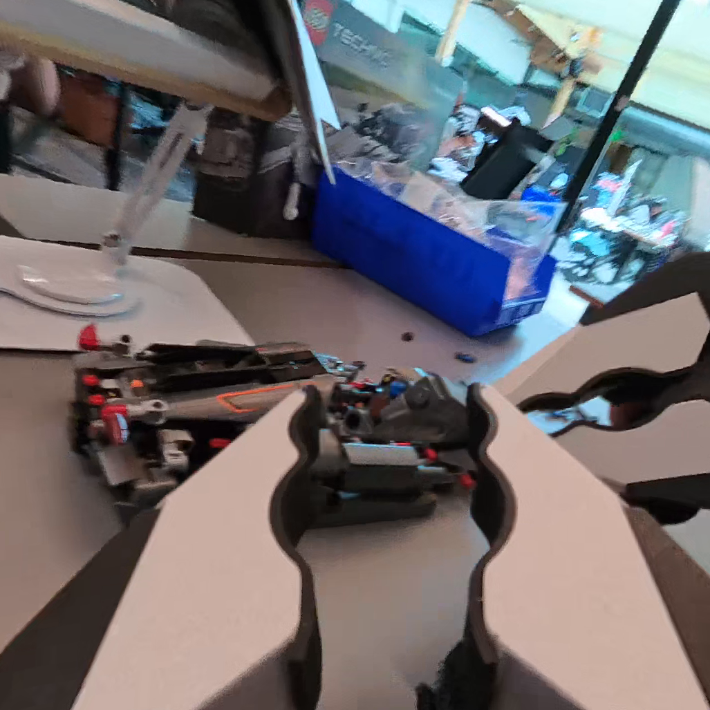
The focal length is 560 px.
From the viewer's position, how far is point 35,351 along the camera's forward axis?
13.57 inches

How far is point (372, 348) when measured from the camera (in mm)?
538

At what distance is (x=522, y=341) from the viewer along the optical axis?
742 mm

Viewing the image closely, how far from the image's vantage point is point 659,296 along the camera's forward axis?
0.193 m

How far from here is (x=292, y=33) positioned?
1.194ft

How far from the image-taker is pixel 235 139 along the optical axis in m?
0.675

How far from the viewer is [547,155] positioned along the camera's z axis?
8.897 feet

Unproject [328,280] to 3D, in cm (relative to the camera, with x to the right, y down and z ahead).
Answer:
(-2.7, -7.9, 67.5)

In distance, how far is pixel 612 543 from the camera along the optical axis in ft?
0.258

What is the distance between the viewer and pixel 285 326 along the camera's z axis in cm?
51.0
